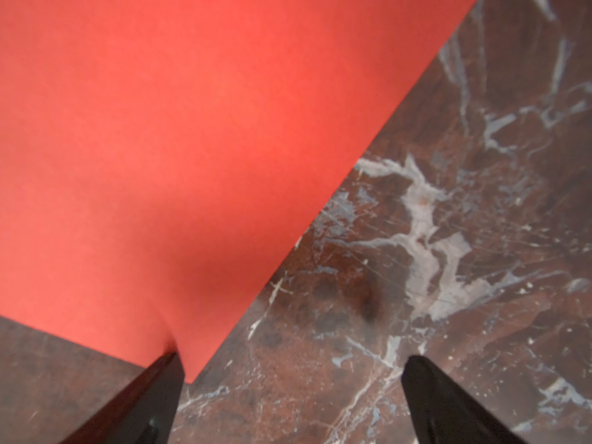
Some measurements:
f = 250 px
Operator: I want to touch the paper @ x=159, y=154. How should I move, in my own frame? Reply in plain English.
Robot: To get to the paper @ x=159, y=154: 37 mm to the left, 73 mm up and 7 mm forward.
